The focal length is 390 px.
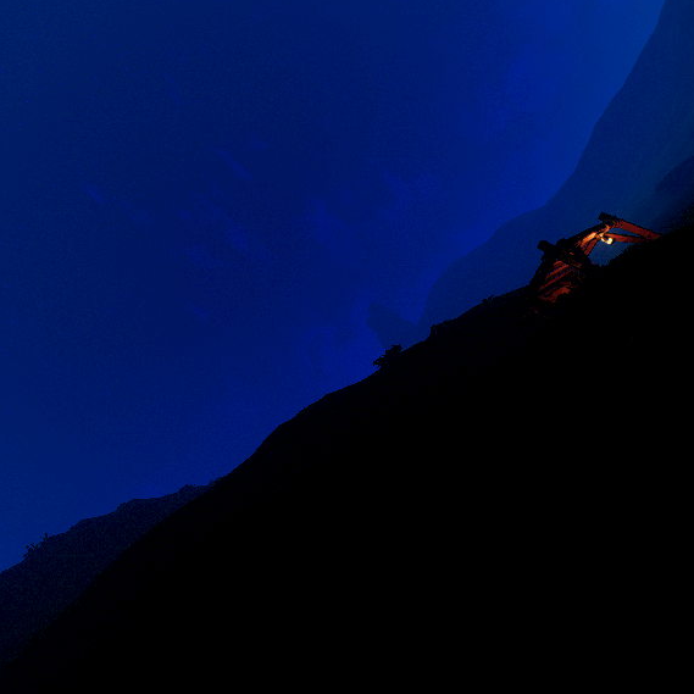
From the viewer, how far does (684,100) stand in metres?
70.2

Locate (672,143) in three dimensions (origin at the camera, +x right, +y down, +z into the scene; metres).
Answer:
(54.76, -34.56, 67.67)

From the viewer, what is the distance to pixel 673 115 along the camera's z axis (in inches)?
2851

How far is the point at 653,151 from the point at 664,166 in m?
19.3

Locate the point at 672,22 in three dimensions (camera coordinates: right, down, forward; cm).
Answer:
(6094, -6117, 7465)

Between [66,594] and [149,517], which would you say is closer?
[66,594]

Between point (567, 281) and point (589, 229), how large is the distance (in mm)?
2371

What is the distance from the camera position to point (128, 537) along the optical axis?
27954 mm

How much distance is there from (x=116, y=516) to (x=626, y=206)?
9288 centimetres

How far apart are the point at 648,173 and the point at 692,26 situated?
2446cm

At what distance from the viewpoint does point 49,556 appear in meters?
26.5

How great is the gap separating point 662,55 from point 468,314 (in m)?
104

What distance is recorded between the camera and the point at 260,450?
40.6 ft

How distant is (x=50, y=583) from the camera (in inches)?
942

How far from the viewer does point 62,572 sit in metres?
24.7

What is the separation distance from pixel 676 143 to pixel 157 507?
298 feet

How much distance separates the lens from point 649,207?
55979 mm

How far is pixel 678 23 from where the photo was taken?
239ft

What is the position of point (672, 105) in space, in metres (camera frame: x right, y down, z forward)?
(61.61, -46.08, 75.92)
